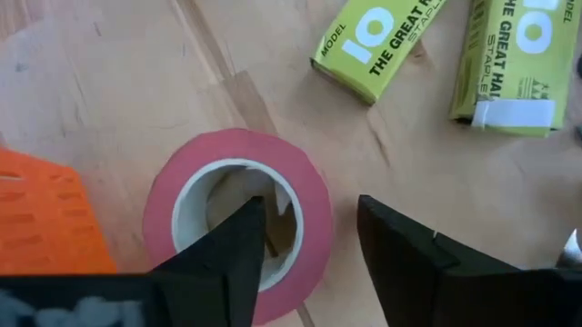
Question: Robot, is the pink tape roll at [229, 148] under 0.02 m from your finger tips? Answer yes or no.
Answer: no

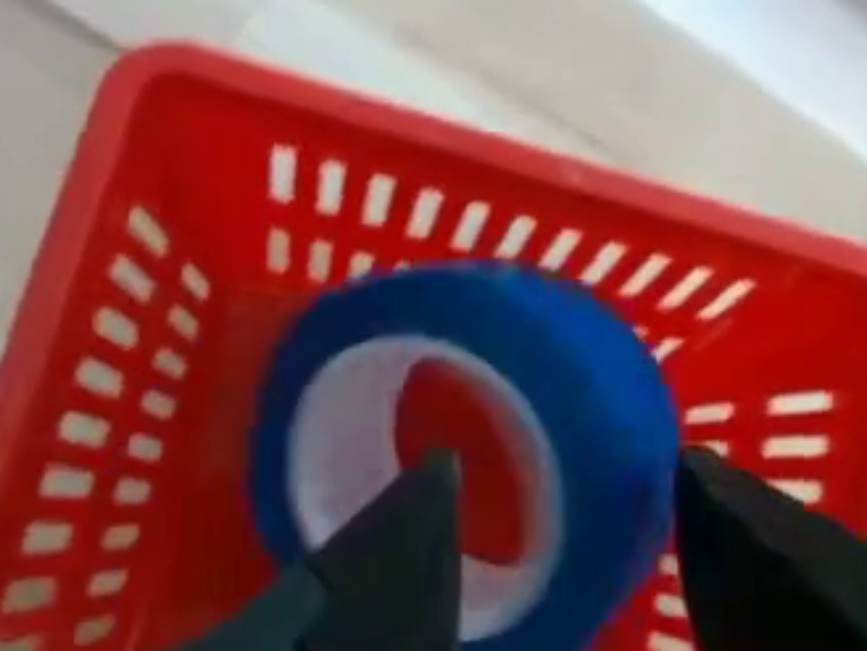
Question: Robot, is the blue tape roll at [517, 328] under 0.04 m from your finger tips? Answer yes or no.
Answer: yes

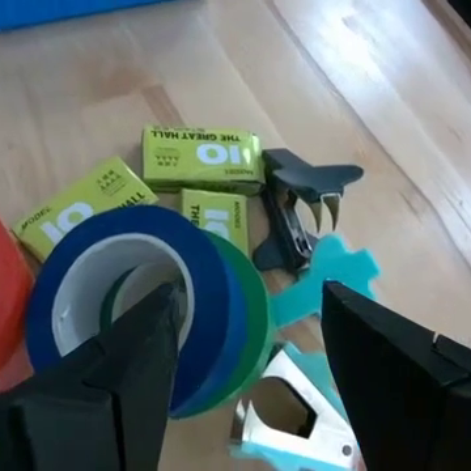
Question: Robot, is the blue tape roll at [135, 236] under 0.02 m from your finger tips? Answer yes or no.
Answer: no

